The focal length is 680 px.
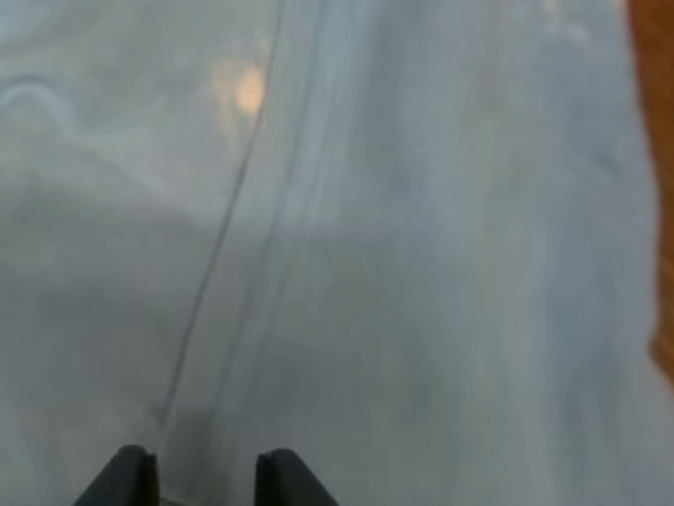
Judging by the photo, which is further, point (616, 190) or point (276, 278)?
point (616, 190)

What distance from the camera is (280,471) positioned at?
0.085 meters

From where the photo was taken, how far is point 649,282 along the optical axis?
0.164 meters

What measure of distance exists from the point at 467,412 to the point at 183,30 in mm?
103

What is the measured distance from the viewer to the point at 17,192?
13.3 cm

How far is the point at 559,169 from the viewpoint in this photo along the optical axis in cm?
16.3

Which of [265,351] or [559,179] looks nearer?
[265,351]

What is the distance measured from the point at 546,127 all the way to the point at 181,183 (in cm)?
8.3

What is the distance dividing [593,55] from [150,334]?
0.391 feet

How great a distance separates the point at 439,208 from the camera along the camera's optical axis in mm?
152

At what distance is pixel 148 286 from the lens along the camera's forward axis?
0.138 m

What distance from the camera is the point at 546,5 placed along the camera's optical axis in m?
0.168

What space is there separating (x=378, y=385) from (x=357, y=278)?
0.022m

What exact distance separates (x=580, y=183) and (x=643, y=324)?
33 millimetres

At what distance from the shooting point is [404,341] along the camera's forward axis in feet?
0.479

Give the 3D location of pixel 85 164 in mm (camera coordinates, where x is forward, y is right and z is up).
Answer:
(139, -54, 19)

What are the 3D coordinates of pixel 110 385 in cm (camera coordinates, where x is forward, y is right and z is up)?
(13.1, -4.5, -2.7)

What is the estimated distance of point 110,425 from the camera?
12.9 centimetres

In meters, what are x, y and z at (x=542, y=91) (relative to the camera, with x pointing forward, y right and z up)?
(0.164, 0.045, 0.037)

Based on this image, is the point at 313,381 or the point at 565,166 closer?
the point at 313,381

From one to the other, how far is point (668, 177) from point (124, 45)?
13.0 centimetres
